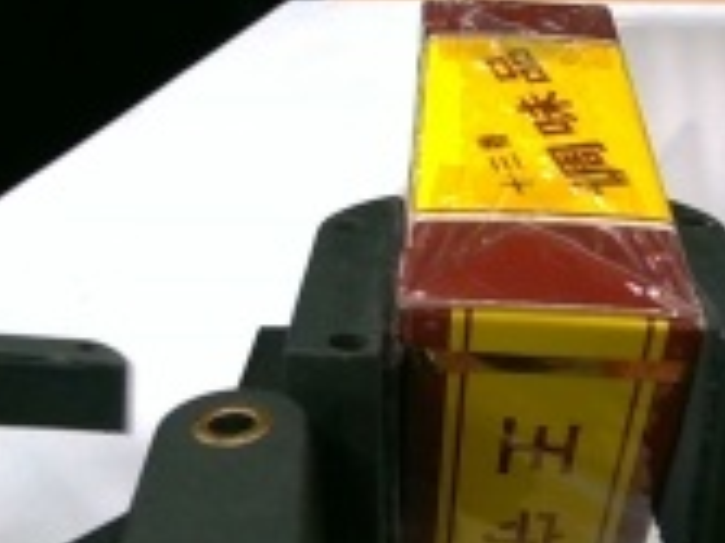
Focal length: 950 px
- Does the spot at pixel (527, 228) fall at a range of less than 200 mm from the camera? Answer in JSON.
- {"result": true}
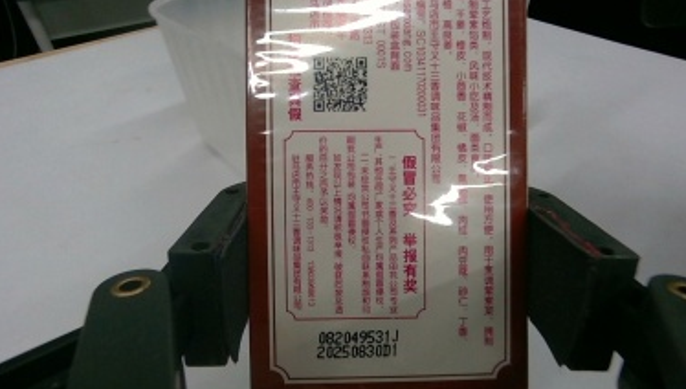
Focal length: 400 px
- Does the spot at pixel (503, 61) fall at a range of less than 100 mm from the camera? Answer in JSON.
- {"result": true}
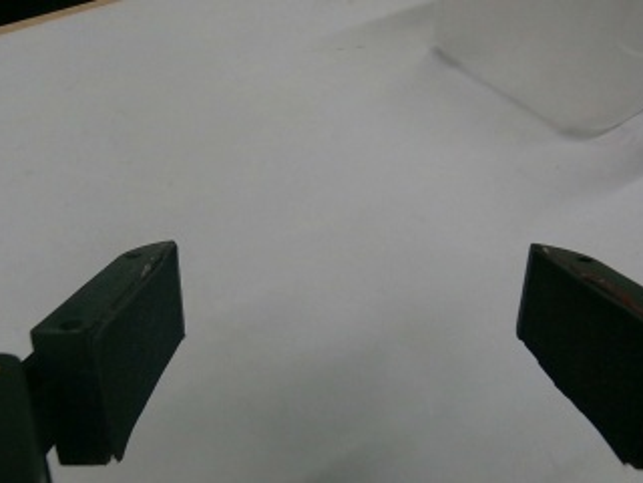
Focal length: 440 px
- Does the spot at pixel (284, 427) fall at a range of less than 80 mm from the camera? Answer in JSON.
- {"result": false}
